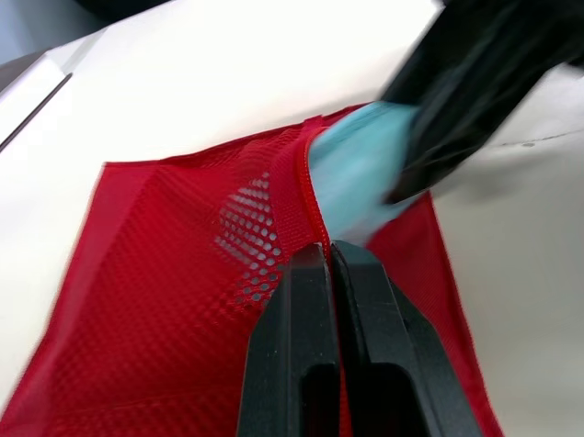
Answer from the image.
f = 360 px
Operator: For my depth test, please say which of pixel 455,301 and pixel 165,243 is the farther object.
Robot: pixel 165,243
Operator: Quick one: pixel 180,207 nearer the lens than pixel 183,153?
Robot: yes
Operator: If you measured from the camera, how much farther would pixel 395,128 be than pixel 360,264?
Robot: ~4.7 centimeters
